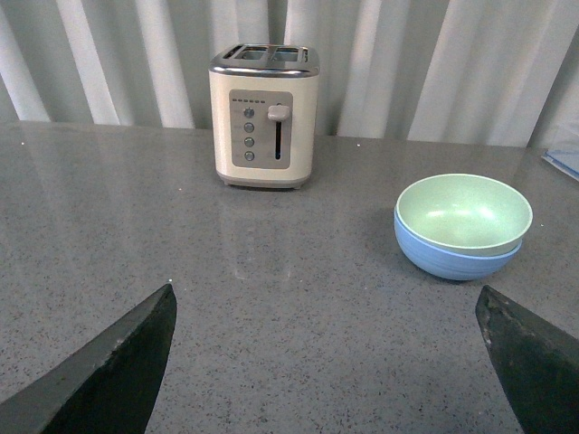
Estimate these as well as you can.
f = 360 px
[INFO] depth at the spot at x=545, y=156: 28.7 inches
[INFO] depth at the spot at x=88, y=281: 15.1 inches
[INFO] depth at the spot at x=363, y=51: 27.0 inches
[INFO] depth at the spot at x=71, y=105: 32.9 inches
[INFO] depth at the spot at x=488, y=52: 27.3 inches
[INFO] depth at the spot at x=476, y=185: 17.0 inches
